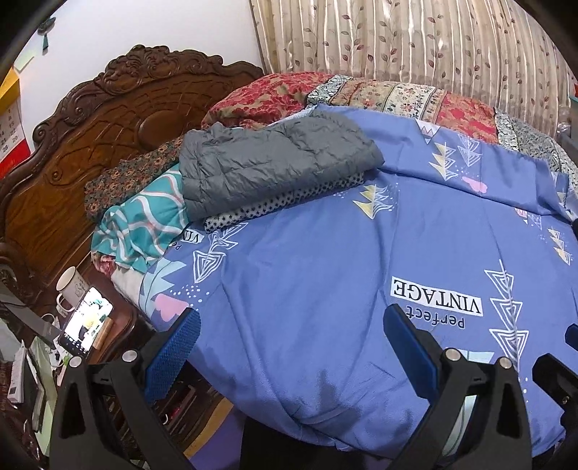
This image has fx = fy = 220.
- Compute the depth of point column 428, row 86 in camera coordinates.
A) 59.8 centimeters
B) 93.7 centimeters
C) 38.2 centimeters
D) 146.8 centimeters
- A) 59.8 centimeters
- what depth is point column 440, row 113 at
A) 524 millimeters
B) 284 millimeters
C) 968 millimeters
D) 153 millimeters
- A) 524 millimeters
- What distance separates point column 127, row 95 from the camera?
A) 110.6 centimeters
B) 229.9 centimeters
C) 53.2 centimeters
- C) 53.2 centimeters
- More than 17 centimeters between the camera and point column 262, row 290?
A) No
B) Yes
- B) Yes
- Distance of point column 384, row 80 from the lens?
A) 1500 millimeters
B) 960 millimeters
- B) 960 millimeters
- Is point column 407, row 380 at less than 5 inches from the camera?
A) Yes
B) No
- B) No
